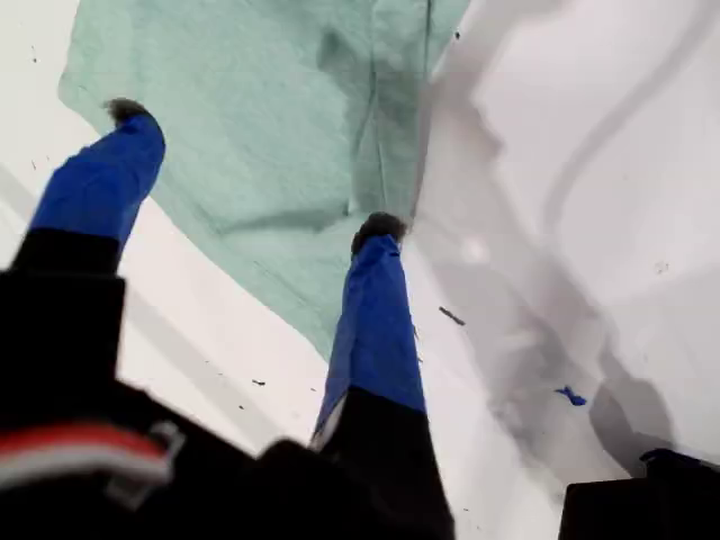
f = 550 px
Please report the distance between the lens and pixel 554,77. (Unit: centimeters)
Roughly 23.7 cm
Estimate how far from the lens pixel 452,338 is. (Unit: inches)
Roughly 12.1 in
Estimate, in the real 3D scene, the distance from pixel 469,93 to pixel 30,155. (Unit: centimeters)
Roughly 34.0 cm
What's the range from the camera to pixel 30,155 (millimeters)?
Roughly 420 mm
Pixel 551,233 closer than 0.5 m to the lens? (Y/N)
Y
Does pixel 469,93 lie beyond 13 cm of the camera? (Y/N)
Y
